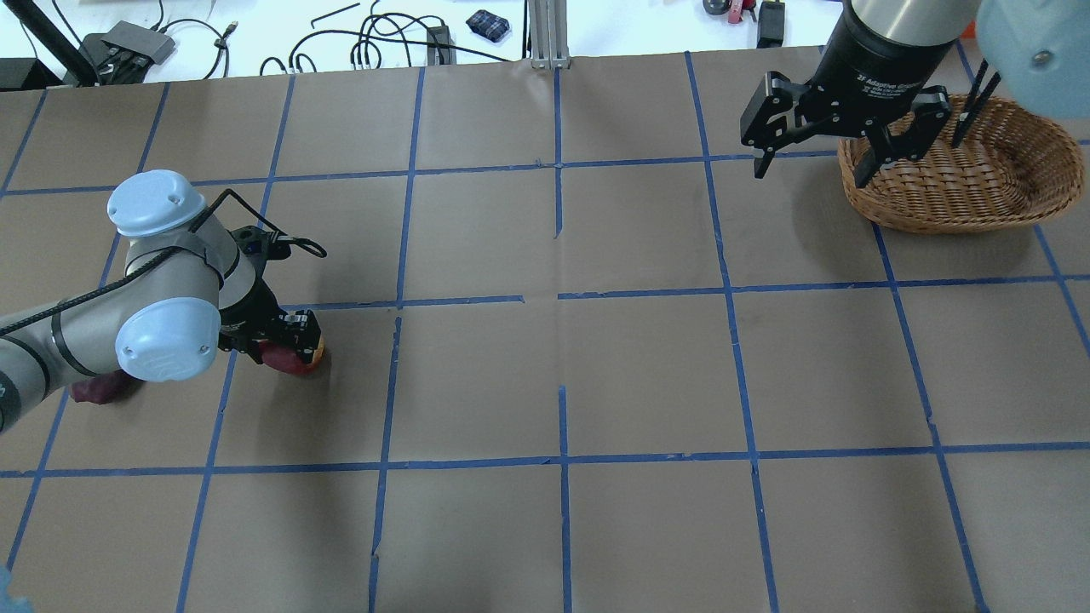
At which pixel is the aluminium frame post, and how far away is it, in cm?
(549, 34), 99.9 cm
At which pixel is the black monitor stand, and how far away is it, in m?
(15, 73), 1.168 m
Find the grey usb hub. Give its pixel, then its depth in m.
(124, 54), 1.227 m
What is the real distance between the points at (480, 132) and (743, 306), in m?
0.53
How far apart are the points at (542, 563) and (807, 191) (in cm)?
67.9
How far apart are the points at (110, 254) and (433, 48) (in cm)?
67.2
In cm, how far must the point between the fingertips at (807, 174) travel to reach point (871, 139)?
7.6
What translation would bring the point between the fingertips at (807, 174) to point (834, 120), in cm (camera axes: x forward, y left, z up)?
-8.7, 1.8, 2.3
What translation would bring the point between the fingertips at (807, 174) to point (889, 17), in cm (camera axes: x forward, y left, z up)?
-18.0, 2.7, 5.9
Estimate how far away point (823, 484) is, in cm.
75.4
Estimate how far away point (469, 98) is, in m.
1.05
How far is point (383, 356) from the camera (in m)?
0.86
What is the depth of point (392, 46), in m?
1.22
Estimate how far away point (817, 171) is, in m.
0.95
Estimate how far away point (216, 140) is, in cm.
104.6
